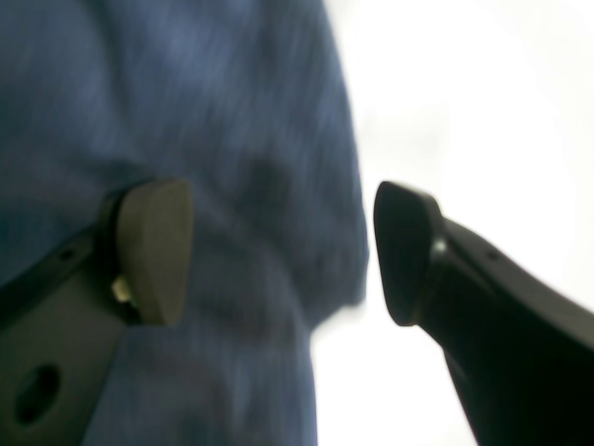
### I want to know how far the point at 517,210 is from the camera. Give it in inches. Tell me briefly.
The camera is separated from the point at 517,210 by 8.5 inches.

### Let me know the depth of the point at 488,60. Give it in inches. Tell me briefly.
The depth of the point at 488,60 is 8.0 inches.

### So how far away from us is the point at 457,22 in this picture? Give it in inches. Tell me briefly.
The point at 457,22 appears at a camera distance of 7.8 inches.

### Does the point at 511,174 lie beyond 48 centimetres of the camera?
no

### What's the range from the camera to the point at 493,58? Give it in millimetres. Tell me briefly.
The camera sees the point at 493,58 at a depth of 204 millimetres.

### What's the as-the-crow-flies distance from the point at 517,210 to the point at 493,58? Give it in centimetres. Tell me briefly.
The 3D distance between the point at 517,210 and the point at 493,58 comes to 9.1 centimetres.

